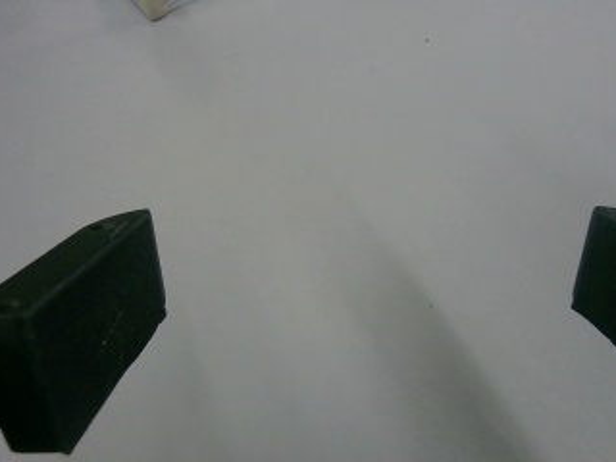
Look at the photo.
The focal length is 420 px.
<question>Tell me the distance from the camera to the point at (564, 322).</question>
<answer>14.8 cm</answer>
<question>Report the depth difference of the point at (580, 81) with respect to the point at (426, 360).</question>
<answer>4.8 cm</answer>
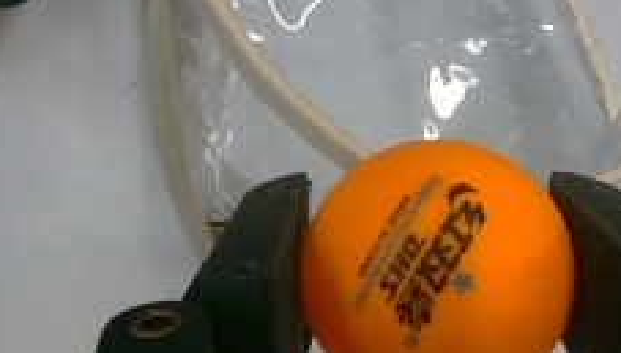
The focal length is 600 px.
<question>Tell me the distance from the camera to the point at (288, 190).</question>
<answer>10.5 cm</answer>
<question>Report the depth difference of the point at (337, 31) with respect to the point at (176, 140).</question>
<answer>16.0 cm</answer>
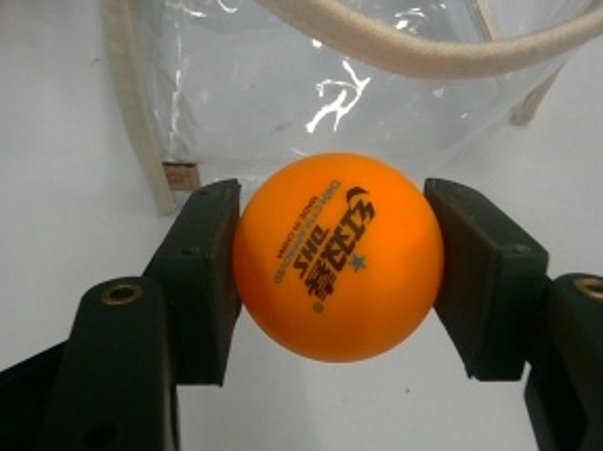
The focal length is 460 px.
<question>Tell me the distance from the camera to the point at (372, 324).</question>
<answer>8.5 cm</answer>
